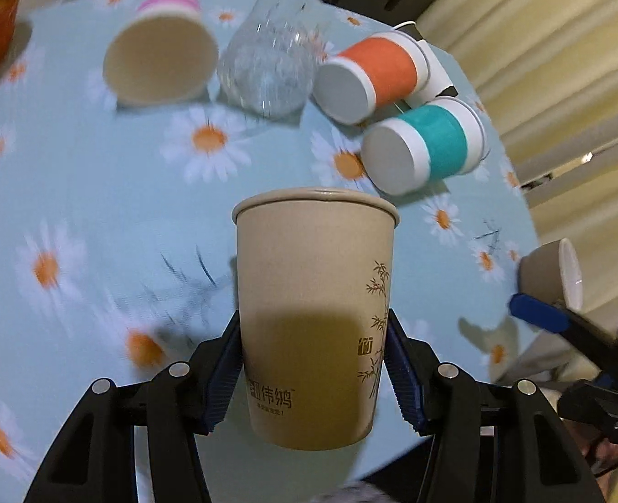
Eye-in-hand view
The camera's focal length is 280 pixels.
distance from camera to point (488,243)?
0.265 m
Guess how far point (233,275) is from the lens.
0.155 m
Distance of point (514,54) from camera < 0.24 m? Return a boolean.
False
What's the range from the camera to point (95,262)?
0.124 m
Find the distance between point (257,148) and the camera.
0.181 m
